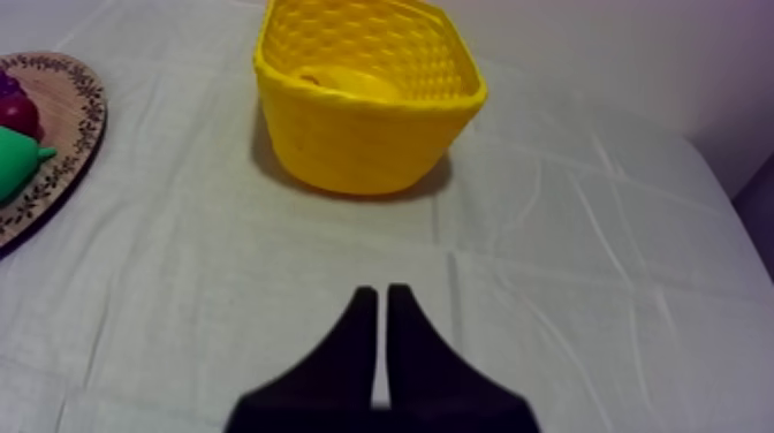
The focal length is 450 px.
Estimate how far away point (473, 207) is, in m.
0.40
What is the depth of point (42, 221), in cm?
25.5
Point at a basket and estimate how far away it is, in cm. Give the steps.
Location: (357, 151)
Edge pixels: (259, 97), (486, 97)
Span in the image = 486 - 259 = 227 px
Real span: about 16.3 cm
Depth = focal length * real span / span in the image = 450 * 16.3 / 227 = 32.3 cm
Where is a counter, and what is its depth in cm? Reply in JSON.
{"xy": [600, 253], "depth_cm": 40.8}
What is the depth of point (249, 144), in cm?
36.9
